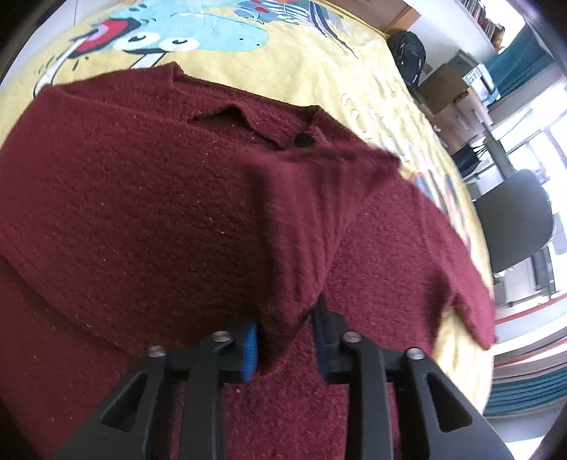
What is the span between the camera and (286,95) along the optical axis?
22.8cm

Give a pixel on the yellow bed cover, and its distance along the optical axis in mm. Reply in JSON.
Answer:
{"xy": [301, 59], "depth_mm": 300}

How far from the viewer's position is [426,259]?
21.7 cm

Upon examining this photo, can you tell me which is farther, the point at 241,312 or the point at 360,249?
the point at 360,249

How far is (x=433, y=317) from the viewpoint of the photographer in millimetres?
193

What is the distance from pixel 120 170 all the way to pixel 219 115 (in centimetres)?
9.8

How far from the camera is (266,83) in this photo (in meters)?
0.223

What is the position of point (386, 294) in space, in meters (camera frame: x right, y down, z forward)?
(0.090, 0.049, 0.173)

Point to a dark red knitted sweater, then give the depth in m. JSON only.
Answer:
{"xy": [141, 212], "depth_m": 0.105}

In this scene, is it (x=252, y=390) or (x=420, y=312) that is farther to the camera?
(x=420, y=312)

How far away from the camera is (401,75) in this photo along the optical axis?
0.935 meters

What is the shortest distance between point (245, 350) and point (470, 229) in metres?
0.568

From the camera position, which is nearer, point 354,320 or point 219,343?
point 219,343

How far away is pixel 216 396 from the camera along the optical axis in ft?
0.156

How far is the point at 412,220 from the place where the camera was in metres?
0.228

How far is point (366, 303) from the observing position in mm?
160

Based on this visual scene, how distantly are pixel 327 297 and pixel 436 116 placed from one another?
1704 mm

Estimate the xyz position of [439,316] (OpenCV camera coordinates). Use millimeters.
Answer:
(177, 89, 192)

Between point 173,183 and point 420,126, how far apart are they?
66.9 cm
